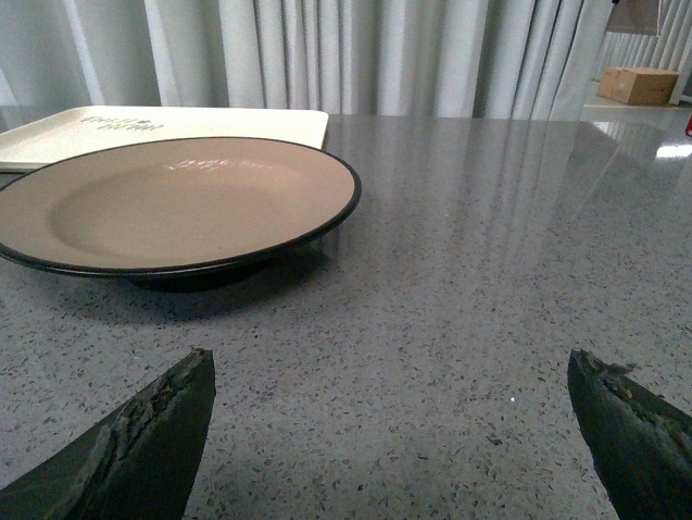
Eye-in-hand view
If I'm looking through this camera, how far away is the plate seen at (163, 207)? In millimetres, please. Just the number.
307
